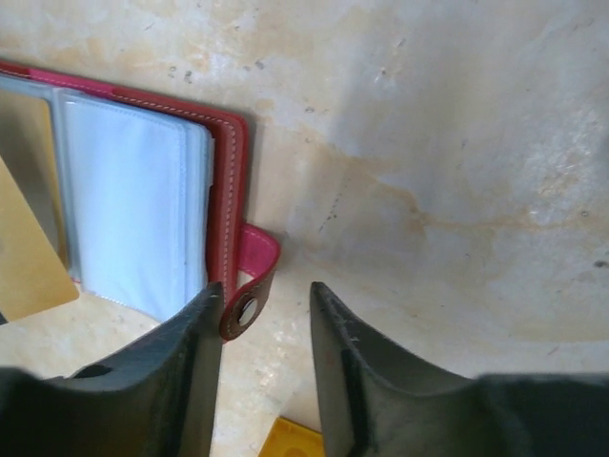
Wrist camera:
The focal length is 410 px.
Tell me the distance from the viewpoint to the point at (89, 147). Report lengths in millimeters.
160 mm.
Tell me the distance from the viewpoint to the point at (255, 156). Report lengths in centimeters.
14.8 cm.
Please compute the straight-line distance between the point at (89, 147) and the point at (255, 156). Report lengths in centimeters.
7.1 cm.
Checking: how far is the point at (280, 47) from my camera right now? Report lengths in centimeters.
13.0 cm.
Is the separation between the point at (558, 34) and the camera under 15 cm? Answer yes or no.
Yes.
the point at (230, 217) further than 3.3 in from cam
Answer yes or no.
Yes.
